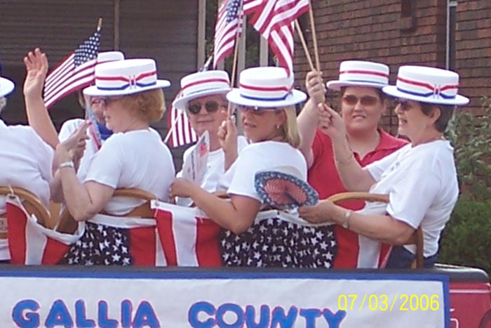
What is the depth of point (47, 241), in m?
6.387
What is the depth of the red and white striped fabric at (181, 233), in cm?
650.1
